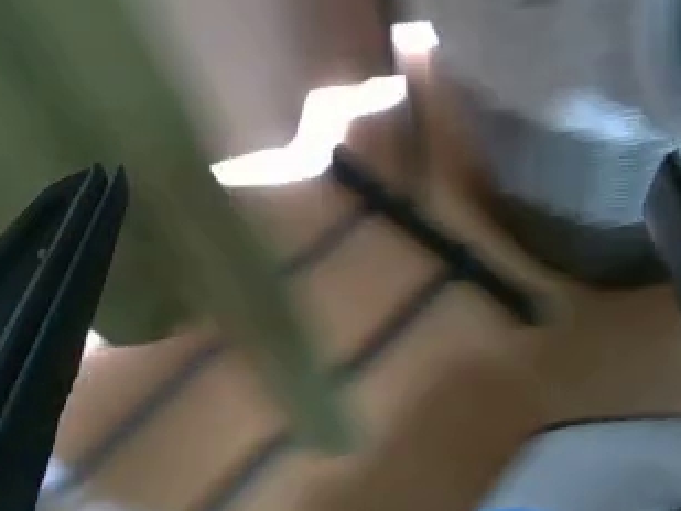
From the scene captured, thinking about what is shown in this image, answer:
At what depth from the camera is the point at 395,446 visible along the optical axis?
0.892 metres

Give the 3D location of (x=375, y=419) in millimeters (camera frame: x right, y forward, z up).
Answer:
(40, 910, -204)

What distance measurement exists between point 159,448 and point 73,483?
11.5cm

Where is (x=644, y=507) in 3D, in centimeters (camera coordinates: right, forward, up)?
(23.0, 56.2, -19.3)

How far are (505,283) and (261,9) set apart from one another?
475 mm

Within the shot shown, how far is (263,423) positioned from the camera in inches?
36.57

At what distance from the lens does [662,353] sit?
0.899 meters

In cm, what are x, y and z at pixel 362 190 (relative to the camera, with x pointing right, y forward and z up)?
(2.7, 105.7, 9.6)

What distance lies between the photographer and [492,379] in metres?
0.914

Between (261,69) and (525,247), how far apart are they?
43.0 centimetres

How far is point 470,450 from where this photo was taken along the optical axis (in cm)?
87.7

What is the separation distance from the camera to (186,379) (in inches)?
38.06

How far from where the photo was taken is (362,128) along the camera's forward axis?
1.114 meters

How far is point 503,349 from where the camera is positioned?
3.059 ft

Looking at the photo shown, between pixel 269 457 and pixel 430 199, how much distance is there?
41.9 centimetres

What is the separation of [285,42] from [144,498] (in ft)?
1.970

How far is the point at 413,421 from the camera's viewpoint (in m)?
0.903

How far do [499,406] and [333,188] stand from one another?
1.311 feet
